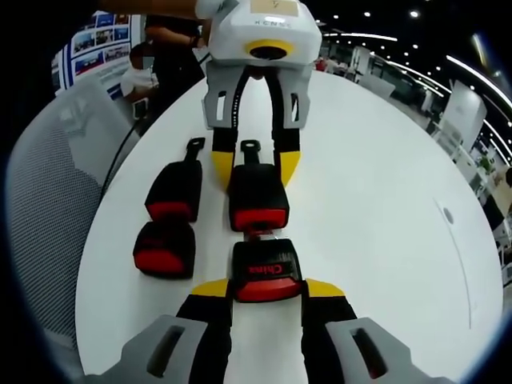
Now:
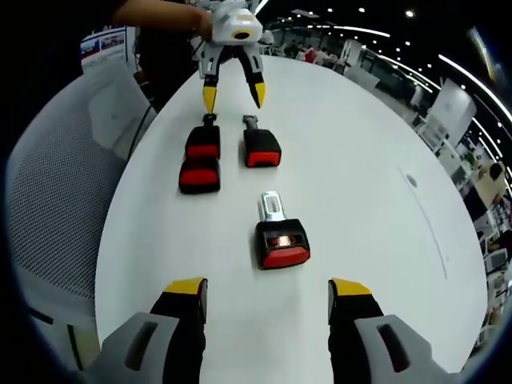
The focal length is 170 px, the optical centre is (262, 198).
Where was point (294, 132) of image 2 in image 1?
[309, 163]
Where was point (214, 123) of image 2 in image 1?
[199, 155]
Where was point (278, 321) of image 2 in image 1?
out of view
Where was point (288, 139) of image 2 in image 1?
[302, 176]
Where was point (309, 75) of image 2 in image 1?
[322, 84]
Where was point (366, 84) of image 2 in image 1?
[380, 92]
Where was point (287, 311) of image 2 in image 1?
out of view
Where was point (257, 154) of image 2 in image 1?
[249, 217]
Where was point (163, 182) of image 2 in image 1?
[127, 247]
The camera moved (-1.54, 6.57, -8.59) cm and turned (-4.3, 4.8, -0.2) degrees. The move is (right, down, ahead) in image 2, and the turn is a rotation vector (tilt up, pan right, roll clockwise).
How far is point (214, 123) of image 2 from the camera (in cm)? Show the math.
In image 1: (199, 155)
Lens distortion: too large to triangulate
Estimated depth ≈ 30.6 cm
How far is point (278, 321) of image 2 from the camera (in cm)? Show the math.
In image 1: out of view, so can't triangulate
Estimated depth ≈ 13.6 cm
